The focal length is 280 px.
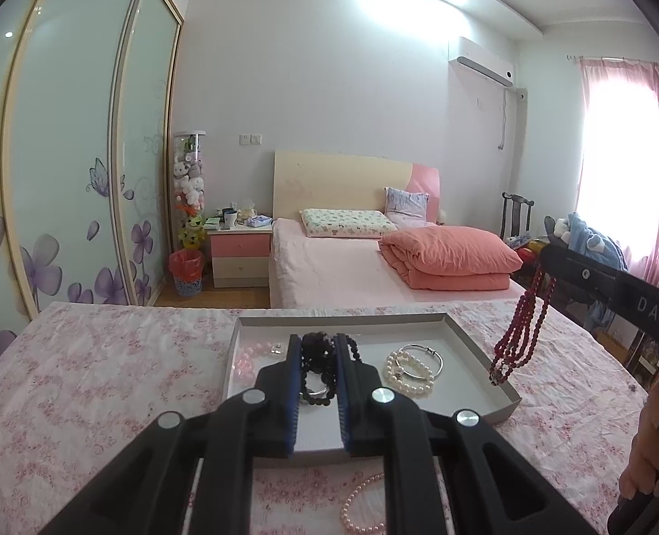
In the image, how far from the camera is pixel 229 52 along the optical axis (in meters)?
1.64

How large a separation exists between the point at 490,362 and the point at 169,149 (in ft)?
7.75

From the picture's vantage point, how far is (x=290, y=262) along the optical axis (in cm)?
145.9

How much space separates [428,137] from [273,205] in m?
1.56

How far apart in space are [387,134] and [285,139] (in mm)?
883

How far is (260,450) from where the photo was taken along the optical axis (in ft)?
0.20

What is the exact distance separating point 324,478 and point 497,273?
1451mm

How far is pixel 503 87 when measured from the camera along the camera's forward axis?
7.244ft

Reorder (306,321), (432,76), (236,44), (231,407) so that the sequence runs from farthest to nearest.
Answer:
1. (432,76)
2. (236,44)
3. (306,321)
4. (231,407)

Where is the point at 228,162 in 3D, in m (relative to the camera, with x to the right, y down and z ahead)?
(-0.795, -0.847, 2.007)

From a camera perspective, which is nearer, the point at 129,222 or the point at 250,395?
the point at 250,395

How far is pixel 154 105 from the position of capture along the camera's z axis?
1425 millimetres

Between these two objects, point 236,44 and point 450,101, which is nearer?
point 236,44

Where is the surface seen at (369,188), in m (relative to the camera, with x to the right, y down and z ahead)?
(0.342, -0.672, 2.270)

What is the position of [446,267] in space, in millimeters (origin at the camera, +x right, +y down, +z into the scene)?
(549, -3, 1229)

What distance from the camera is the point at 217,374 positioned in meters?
0.30

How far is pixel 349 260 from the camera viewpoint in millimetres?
1537

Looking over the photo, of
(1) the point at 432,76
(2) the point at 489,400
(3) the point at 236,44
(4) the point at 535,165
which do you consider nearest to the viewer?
(2) the point at 489,400

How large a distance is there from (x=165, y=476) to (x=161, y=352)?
1.121 feet

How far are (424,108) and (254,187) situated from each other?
5.619 feet

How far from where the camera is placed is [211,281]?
2063mm

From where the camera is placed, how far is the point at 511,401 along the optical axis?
0.837 feet

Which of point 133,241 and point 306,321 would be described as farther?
point 133,241
